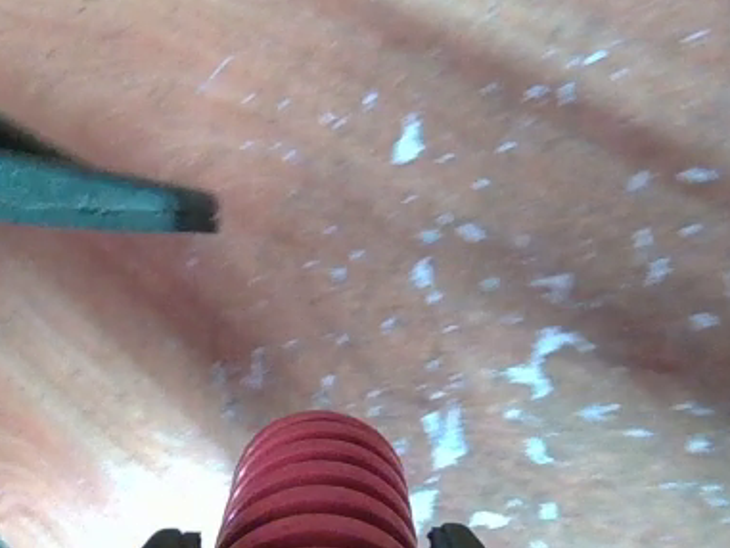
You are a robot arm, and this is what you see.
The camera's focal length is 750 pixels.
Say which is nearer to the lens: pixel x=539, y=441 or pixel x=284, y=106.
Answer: Pixel x=539, y=441.
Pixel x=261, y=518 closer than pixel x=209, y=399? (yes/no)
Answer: Yes.
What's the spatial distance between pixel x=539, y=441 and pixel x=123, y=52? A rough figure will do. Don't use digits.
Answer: Twenty-four centimetres.
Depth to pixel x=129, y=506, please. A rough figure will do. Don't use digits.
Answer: Twenty-eight centimetres.
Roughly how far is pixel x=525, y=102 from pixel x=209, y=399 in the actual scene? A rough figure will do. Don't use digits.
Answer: Sixteen centimetres.
